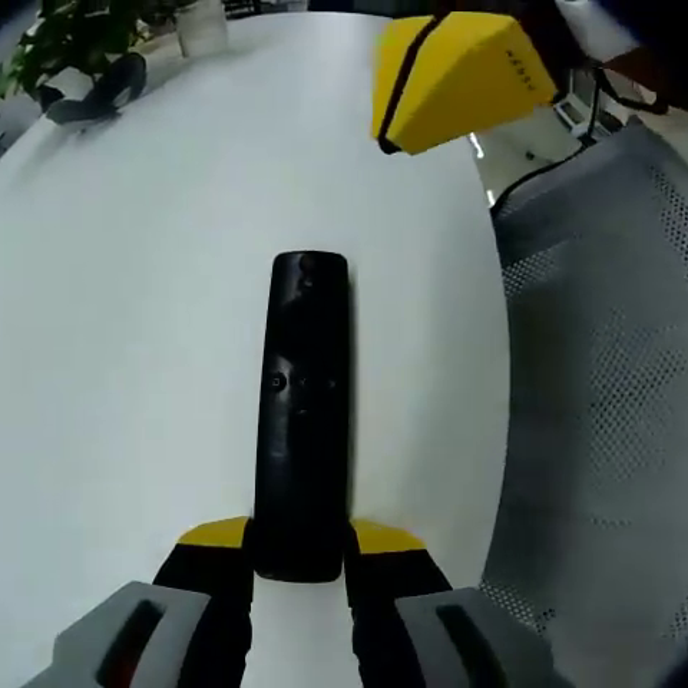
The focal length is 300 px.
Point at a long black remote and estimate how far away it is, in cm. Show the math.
Pixel: (304, 416)
Edges: (260, 415), (349, 417)
Span in the image = √((349 − 260)² + (417 − 415)²) = 89 px
Actual span ≈ 3.6 cm
Depth = focal length × actual span ÷ span in the image = 300 × 3.6 ÷ 89 = 12.1 cm
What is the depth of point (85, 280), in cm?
16.5
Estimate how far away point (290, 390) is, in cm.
12.0
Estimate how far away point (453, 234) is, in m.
0.160
